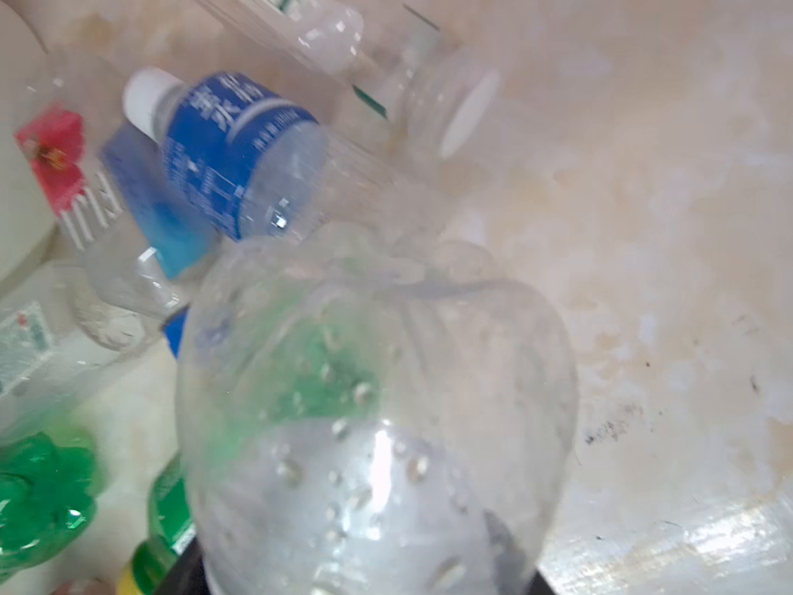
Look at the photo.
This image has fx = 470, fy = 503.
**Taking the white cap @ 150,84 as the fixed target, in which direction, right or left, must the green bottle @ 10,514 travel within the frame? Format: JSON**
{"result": "right"}

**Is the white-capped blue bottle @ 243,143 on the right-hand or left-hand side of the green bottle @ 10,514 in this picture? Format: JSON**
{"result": "right"}

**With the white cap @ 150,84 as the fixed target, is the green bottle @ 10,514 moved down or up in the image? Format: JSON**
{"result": "up"}

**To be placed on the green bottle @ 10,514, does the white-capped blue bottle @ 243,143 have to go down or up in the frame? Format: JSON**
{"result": "down"}

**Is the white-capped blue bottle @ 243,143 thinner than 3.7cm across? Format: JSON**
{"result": false}

